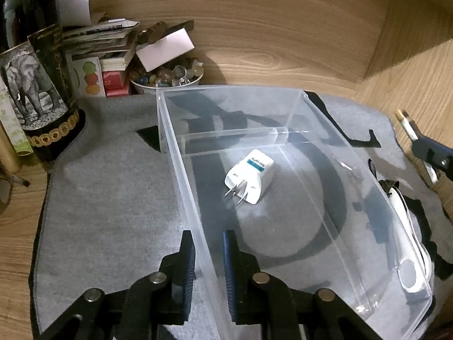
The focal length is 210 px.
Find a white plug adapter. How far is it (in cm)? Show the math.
Location: (250, 176)
Edge pixels: (237, 196), (265, 153)
Apparent size = √((265 - 237)² + (196 - 153)²) = 51 px
True size ≈ 4.6 cm
Depth = focal length · true size / apparent size = 210 · 4.6 / 51 = 18.9 cm
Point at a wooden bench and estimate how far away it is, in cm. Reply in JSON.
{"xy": [278, 45], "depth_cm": 31.7}
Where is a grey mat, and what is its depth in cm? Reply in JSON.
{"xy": [111, 201], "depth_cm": 18.4}
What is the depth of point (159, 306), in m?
0.066
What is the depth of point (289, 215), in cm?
19.7
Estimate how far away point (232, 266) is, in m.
0.085
